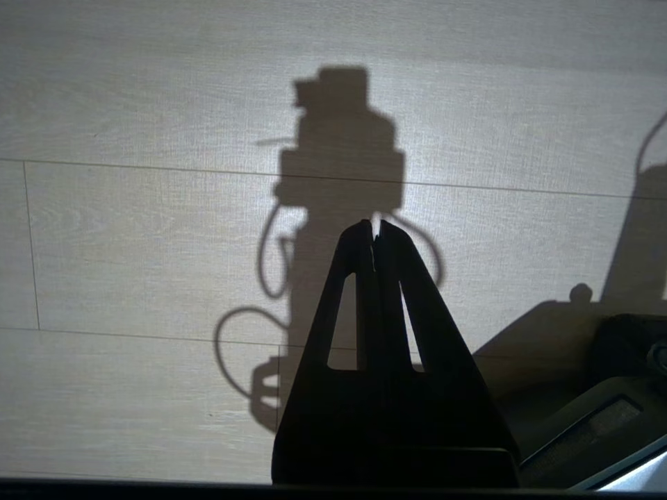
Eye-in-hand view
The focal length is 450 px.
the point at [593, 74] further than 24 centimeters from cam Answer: Yes.
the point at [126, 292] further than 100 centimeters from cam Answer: No.
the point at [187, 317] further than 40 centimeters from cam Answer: Yes.
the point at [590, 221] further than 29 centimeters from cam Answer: Yes.
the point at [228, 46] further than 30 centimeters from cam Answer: Yes.
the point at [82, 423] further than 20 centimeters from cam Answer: Yes.
